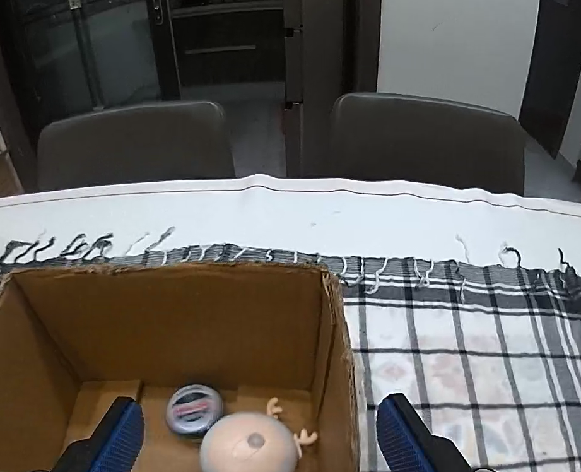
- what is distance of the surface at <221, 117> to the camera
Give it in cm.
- 59.1 cm
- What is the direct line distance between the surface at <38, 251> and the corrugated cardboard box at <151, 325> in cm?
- 34.7 cm
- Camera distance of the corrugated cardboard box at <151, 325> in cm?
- 26.3 cm
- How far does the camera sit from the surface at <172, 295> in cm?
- 24.3 cm
